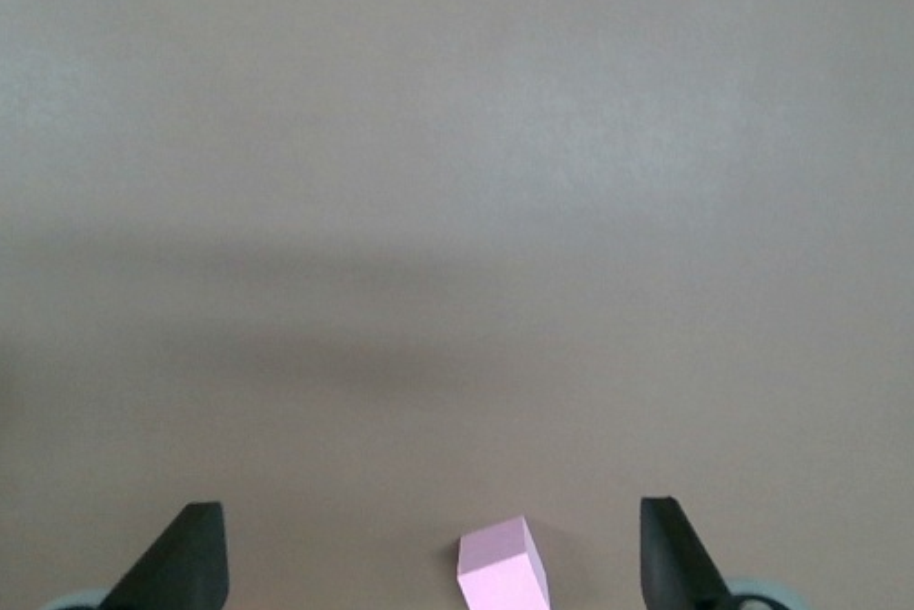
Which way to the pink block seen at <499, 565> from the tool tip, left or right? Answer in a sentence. To grasp the pink block seen at <499, 565>, the jaws have to slide right.
